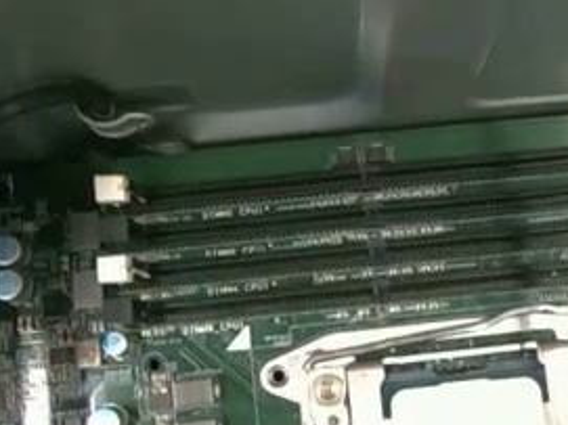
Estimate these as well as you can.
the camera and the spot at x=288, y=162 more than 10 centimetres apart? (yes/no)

yes

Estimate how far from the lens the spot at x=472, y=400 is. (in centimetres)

20.3 centimetres

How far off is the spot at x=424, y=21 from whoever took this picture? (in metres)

0.170 metres

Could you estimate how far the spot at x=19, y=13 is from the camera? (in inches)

6.2 inches

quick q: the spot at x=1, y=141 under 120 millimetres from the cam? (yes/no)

no

